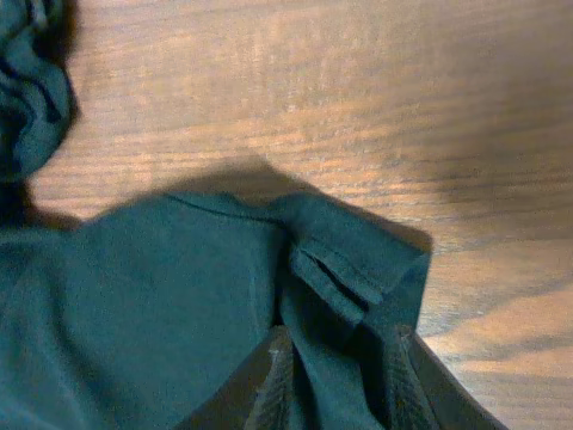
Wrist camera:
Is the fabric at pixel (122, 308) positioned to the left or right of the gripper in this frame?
Going by the photo, left.

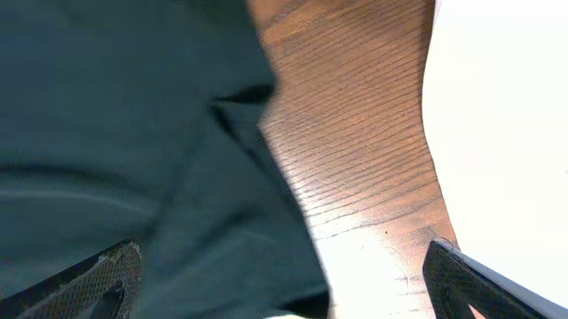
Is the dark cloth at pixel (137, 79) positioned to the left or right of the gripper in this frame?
Going by the photo, left.

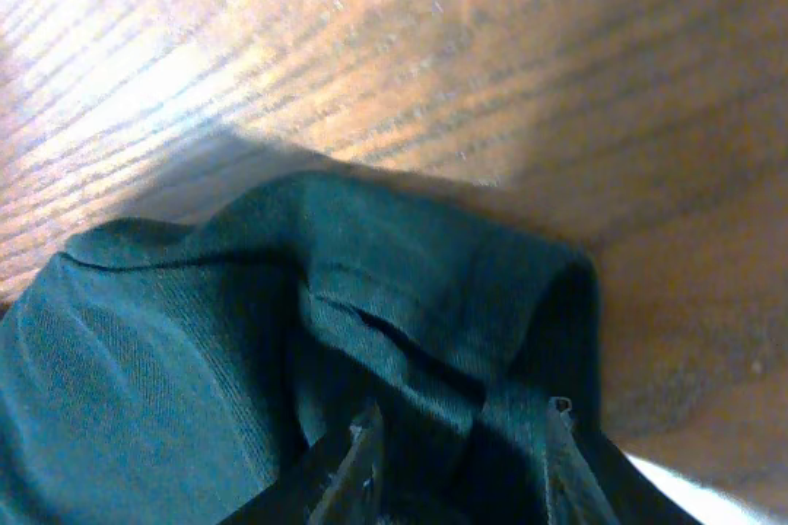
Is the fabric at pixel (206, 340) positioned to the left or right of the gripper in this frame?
Going by the photo, left.

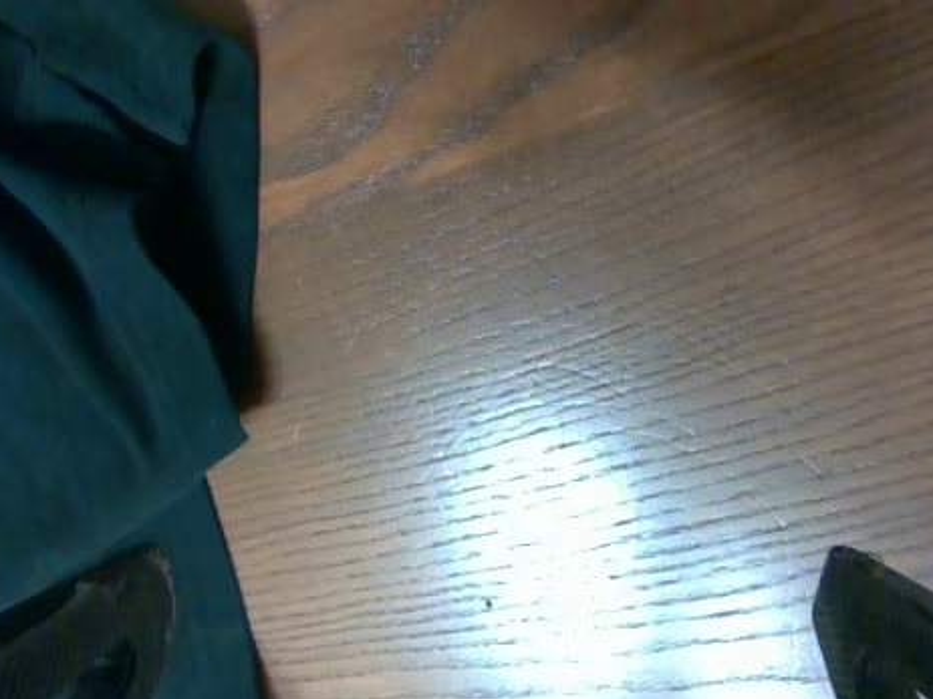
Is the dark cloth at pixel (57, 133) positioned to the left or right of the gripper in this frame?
Going by the photo, left.

